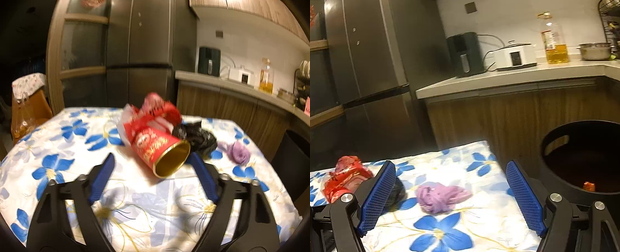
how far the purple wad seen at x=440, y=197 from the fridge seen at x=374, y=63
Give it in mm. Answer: about 846 mm
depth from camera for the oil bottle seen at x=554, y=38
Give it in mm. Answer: about 848 mm
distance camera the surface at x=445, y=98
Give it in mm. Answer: about 890 mm
